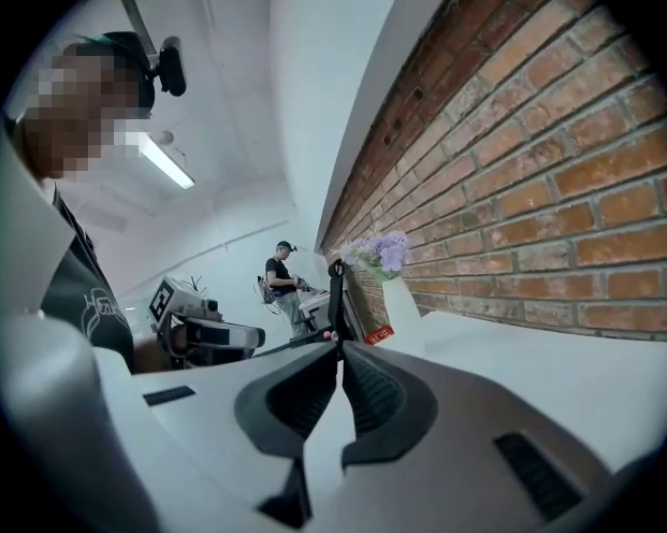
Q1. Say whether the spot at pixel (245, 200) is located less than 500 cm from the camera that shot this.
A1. yes

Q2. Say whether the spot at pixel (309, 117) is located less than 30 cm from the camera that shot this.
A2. no

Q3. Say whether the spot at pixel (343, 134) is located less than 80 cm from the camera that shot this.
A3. yes

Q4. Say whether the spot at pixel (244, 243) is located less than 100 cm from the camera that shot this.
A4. no

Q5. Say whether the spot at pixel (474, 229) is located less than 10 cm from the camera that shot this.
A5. no

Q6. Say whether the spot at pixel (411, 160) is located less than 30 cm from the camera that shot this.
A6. no

